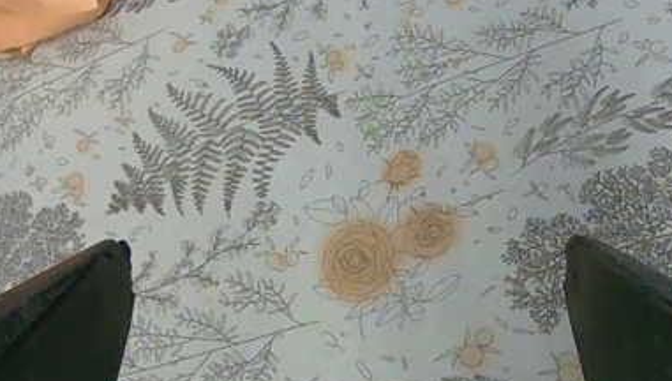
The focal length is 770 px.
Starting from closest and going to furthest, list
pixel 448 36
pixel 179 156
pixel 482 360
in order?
pixel 482 360 < pixel 448 36 < pixel 179 156

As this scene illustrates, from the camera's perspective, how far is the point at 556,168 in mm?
394

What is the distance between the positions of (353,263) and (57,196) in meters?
0.202

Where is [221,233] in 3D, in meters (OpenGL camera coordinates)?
(-0.066, -0.024, -0.443)

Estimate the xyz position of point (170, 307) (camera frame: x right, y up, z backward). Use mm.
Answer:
(-94, -66, -439)

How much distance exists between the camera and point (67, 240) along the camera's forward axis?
0.474 m

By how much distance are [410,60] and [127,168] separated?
7.33 inches

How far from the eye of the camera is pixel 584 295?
0.459 feet

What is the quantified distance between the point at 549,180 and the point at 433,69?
9.3 centimetres

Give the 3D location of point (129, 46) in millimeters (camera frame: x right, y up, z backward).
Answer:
(-136, 95, -502)

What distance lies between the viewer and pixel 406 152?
1.383 feet

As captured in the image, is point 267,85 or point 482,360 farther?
point 267,85

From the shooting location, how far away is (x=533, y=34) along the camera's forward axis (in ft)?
1.374

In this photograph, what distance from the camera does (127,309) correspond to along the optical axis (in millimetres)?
147

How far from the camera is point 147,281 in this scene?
44.9cm

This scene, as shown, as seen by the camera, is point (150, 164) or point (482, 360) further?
point (150, 164)

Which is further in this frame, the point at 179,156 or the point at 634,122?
the point at 179,156

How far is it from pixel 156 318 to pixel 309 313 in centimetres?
9.2

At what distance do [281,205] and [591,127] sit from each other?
0.175 metres

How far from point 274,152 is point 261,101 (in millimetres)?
35

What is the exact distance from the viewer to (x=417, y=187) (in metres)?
0.414

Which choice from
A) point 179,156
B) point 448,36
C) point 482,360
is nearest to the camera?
point 482,360

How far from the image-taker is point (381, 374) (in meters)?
0.393
